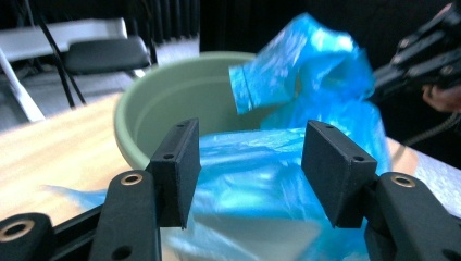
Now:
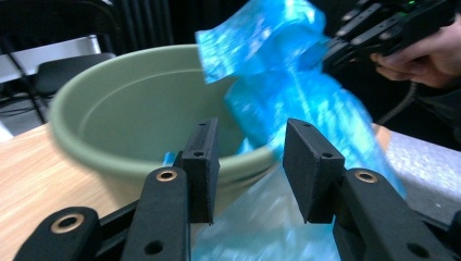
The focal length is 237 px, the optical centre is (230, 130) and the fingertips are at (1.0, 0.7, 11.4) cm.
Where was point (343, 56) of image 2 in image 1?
[396, 84]
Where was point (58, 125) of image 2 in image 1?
[121, 127]
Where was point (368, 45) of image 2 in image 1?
[425, 76]
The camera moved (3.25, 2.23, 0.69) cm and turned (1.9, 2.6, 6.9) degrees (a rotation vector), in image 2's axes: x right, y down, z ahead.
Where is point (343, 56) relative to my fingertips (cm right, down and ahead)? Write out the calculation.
Same point in image 1: (396, 84)
Lens distortion: small
With the camera's turn undone = (396, 84) rotated by (-1.9, -2.6, -6.9) degrees = (373, 75)
Disparity in x = 373 - 343 = 30 px
Pixels from centre = 373 - 230 = 143 px
Depth = (focal length * move right - pixels from centre * move ahead) / disparity = (237 * 3.25 - 143 * 0.69) / 30 = (770.25 - 98.67) / 30 = 671.58 / 30 = 22.4 cm
Right of the camera = (x - centre x) * depth / focal length = (343 - 230) * 22.4 / 237 = 10.7 cm
Down from the camera = (y - centre y) * depth / focal length = (56 - 130) * 22.4 / 237 = -7.0 cm
From the fingertips = (right, down, depth) - fingertips = (10.7, -7.0, 22.4) - (1.0, 0.7, 11.4) = (9.7, -7.7, 11.0) cm
Between the fingers? no
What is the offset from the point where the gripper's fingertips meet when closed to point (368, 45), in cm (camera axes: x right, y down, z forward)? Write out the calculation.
Same point in image 1: (425, 76)
Lens distortion: small
With the camera's turn undone = (425, 76) rotated by (-1.9, -2.6, -6.9) degrees = (399, 65)
Disparity in x = 399 - 368 = 31 px
Pixels from centre = 399 - 230 = 169 px
Depth = (focal length * move right - pixels from centre * move ahead) / disparity = (237 * 3.25 - 169 * 0.69) / 31 = (770.25 - 116.61) / 31 = 653.64 / 31 = 21.1 cm
Right of the camera ~ 12.4 cm
Down from the camera ~ -7.7 cm
From the fingertips = (right, down, depth) - fingertips = (12.4, -7.7, 21.1) - (1.0, 0.7, 11.4) = (11.4, -8.4, 9.7) cm
Between the fingers? no
